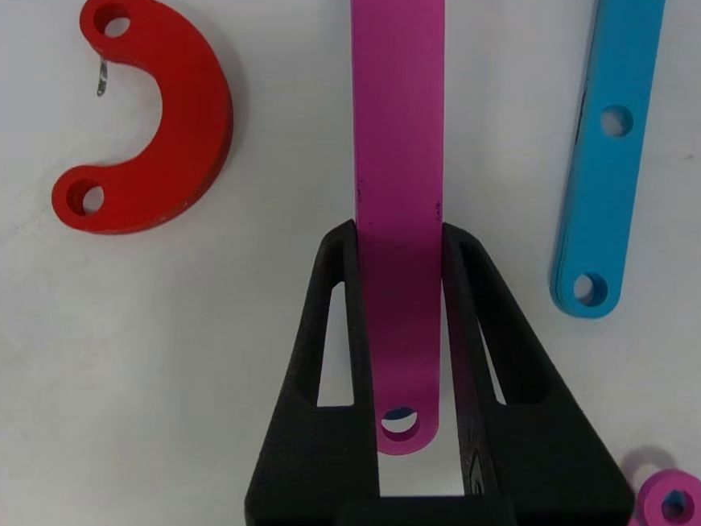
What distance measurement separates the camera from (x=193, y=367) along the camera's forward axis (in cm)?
14.9

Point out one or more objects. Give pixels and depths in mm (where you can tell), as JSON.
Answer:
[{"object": "pink strip", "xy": [398, 139], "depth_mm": 113}, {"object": "red half-ring", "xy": [197, 121]}]

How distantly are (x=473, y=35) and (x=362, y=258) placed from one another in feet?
0.285

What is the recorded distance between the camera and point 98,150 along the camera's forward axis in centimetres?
15.2

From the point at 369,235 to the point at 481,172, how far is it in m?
0.055

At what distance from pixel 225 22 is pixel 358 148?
0.075m

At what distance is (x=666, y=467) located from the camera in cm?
15.1

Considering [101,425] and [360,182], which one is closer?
[360,182]

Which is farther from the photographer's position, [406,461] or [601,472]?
[406,461]

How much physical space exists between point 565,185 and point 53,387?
0.160 metres

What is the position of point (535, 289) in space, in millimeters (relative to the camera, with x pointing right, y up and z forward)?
(55, -8, 154)

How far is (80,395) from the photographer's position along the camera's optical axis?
14.8 centimetres

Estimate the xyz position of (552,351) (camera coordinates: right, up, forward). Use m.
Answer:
(0.060, -0.026, 0.153)

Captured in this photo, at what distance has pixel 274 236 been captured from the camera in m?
0.152

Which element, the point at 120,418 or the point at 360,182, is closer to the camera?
the point at 360,182

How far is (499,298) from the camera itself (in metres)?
0.102

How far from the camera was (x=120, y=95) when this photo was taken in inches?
6.05

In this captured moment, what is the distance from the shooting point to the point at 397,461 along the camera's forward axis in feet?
0.486
